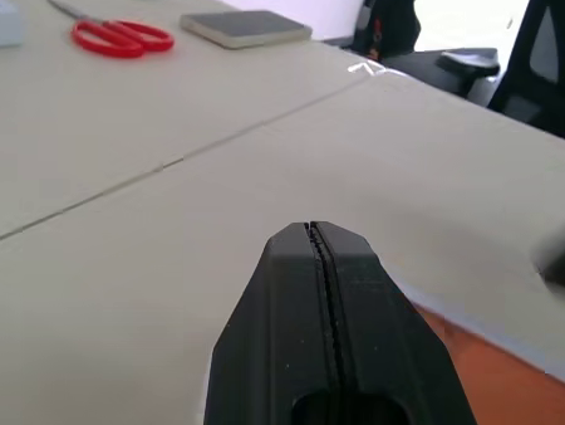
Prompt: Guess how far the surface at [49, 190] is from the lens. Reply in plain English.
Response: In this image, the depth of the surface at [49, 190] is roughly 0.239 m.

Prompt: Which is at less depth: the surface at [332, 229] or the surface at [147, 64]? Reply in plain English.
Response: Looking at the surface at [332, 229] and the surface at [147, 64], the camera sits closer to the surface at [332, 229].

Prompt: What depth does the camera see the surface at [87, 66] at? Reply in plain English.
Response: The surface at [87, 66] is at a depth of 0.378 m.

Prompt: what is distance between the surface at [49, 190] and the surface at [225, 333]
Reply in plain English.
Response: From the surface at [49, 190] to the surface at [225, 333] it is 0.202 m.

Prompt: I need to know: is the surface at [254, 125] over 0.2 m from the camera?
Response: Yes.

Prompt: In this picture, how far from the camera is the surface at [225, 333]? Reply in plain English.
Response: The surface at [225, 333] appears at a camera distance of 0.070 m.

Prompt: From where this photo was taken, how far away is the surface at [332, 231]? Reply in plain English.
Response: From the viewpoint of this photo, the surface at [332, 231] is 0.089 m away.

